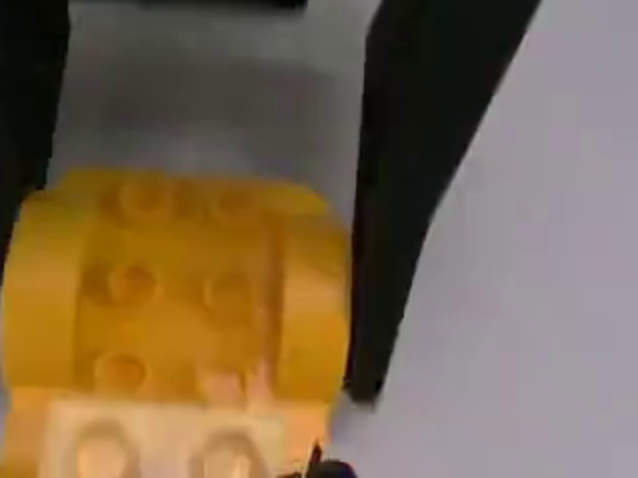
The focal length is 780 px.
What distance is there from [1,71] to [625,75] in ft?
0.510

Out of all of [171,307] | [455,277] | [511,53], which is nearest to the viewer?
[511,53]

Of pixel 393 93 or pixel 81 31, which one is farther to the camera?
pixel 81 31

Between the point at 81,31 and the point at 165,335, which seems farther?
the point at 81,31

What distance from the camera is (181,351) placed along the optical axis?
128mm

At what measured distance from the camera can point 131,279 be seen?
5.17 inches

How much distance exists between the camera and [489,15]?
106mm

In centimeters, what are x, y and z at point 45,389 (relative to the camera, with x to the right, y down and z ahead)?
(-4.4, 2.4, 12.4)

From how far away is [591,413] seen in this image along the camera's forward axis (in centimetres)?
16.1

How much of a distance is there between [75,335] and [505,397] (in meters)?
0.086

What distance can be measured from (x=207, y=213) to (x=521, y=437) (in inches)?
3.00

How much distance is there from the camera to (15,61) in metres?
0.130

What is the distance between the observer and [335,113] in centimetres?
18.3

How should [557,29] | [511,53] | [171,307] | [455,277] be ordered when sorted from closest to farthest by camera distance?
[511,53]
[171,307]
[455,277]
[557,29]

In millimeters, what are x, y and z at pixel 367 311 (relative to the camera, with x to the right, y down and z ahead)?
(8, 12, 128)

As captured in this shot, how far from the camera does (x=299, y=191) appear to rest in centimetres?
14.9

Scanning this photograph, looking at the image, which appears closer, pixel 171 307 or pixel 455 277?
pixel 171 307

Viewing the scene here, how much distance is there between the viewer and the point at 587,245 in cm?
17.9

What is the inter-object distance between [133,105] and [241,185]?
0.146ft

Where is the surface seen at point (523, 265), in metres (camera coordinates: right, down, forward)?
(0.045, 0.006, 0.174)

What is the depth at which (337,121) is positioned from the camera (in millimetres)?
182

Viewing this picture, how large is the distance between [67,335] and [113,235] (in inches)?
0.78

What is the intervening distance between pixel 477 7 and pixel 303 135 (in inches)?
3.06
